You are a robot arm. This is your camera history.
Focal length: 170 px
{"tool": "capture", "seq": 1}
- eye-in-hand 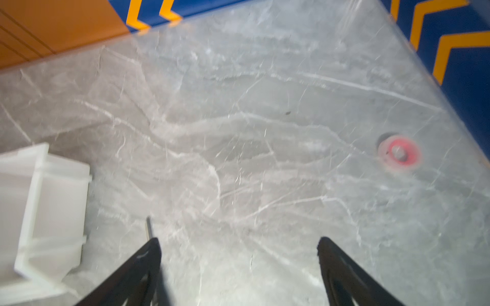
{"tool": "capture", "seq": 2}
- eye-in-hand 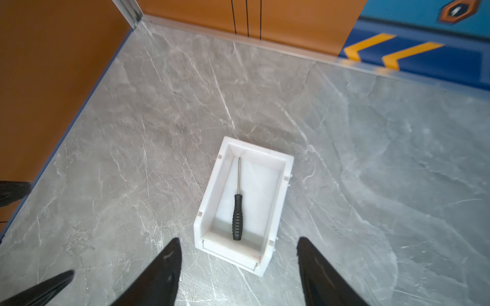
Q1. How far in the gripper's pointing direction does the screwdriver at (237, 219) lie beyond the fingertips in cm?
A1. around 17.0 cm

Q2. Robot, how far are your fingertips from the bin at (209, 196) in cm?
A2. around 19.9 cm

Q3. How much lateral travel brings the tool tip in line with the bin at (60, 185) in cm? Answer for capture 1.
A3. left 26.5 cm

